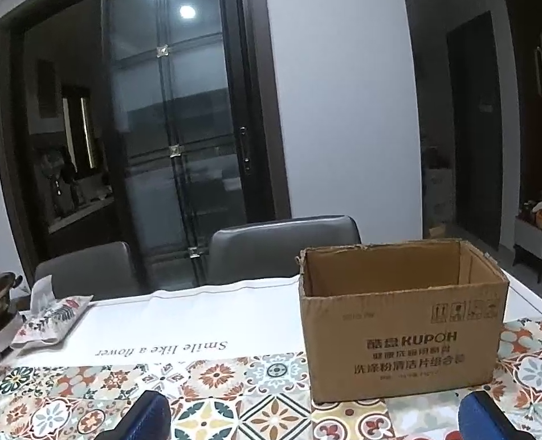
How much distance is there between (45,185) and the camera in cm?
256.4

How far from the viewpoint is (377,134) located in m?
1.439

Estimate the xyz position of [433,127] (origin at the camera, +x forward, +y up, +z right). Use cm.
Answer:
(350.8, 109.8, 174.2)

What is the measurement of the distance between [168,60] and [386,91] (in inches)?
39.08

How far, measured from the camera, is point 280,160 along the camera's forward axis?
1.493 meters

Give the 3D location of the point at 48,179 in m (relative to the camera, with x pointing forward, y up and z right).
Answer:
(2.604, 0.451, -1.926)

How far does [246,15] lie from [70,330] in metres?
1.389

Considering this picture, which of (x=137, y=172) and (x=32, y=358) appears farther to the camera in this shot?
(x=137, y=172)

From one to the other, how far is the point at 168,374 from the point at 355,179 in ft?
3.952

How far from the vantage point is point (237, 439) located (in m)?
0.343

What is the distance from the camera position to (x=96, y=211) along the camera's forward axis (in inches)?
98.79

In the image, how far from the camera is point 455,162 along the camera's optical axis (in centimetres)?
334.1

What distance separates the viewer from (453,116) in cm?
328.6

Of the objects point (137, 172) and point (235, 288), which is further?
point (137, 172)

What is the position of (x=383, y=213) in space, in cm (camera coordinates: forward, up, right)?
(152.0, 3.8, 49.9)

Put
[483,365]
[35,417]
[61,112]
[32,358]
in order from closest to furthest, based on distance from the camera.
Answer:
[483,365], [35,417], [32,358], [61,112]

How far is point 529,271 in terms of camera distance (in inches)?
81.63

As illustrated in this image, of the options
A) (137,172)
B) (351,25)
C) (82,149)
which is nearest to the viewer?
(351,25)

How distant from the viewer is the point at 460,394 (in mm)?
344

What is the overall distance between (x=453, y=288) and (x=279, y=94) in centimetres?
127.0

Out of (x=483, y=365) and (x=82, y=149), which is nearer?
(x=483, y=365)

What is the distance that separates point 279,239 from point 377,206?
2.659ft

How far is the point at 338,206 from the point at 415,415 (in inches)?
48.69
